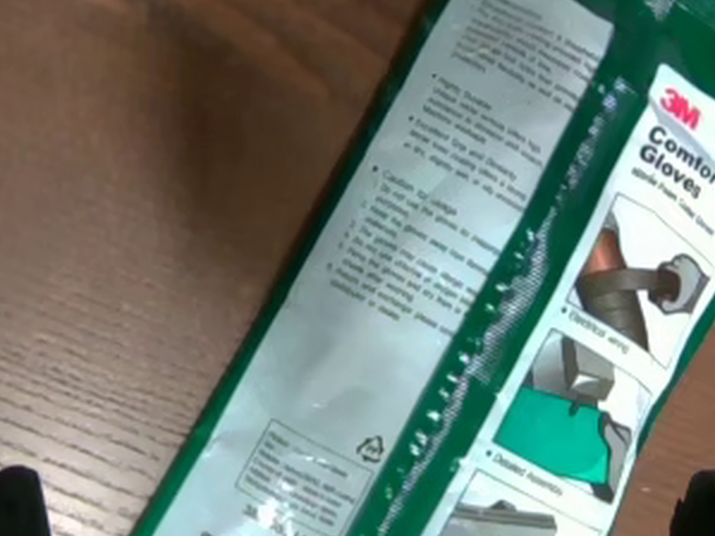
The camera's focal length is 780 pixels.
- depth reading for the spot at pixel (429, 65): 23.3 centimetres
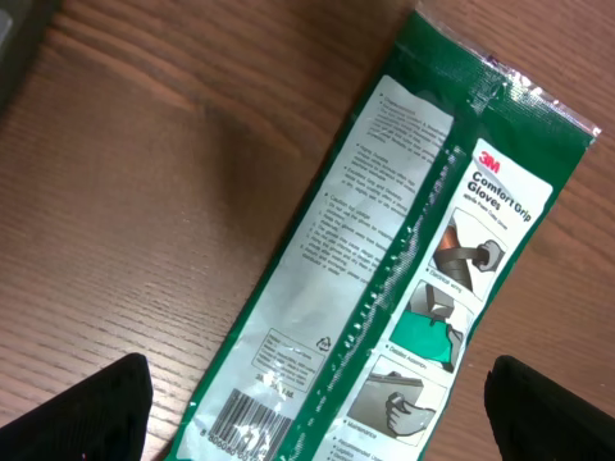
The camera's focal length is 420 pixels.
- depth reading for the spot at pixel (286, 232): 24.1 centimetres
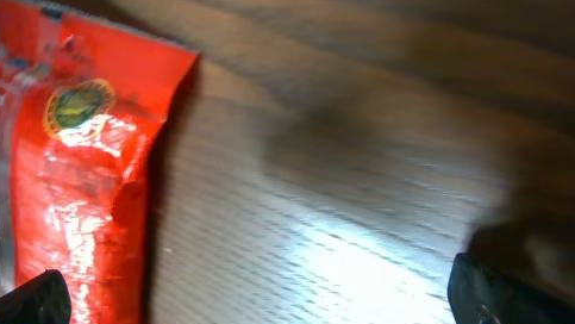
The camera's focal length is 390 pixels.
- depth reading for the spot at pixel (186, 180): 14.8 centimetres
